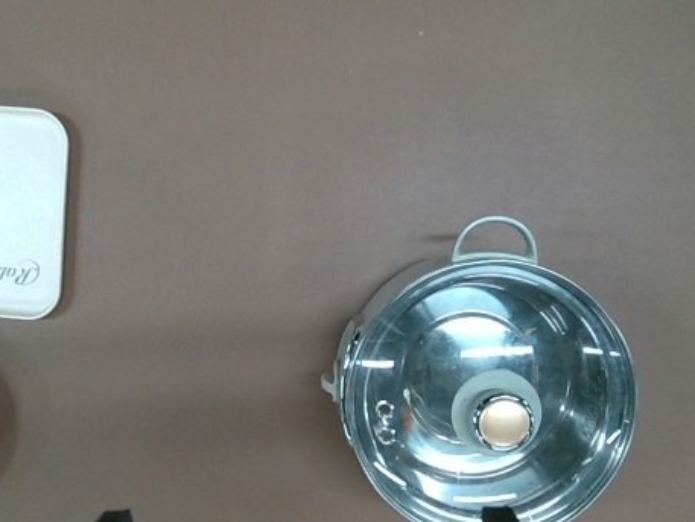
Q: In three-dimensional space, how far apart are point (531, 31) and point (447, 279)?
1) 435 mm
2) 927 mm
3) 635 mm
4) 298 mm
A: 4
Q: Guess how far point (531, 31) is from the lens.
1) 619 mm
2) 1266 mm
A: 1
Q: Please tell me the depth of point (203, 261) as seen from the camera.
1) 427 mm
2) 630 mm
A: 2
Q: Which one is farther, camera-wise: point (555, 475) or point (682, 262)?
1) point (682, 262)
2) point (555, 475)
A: 1
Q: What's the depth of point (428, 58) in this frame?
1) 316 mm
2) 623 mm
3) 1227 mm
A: 2
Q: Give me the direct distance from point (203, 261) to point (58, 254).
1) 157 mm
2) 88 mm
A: 1
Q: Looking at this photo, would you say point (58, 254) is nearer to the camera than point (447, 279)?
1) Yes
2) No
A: 2
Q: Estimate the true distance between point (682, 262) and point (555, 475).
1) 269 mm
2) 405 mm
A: 1
